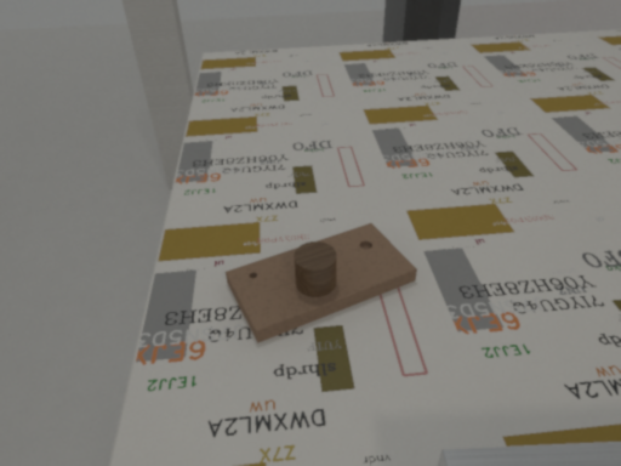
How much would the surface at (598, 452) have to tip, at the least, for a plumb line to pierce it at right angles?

0°

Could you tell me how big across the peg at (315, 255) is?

2.8 cm

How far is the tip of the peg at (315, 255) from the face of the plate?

2.5 cm

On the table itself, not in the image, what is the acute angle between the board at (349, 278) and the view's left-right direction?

26°

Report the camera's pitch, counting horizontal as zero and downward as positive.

39°

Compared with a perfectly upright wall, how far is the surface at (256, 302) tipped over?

90°

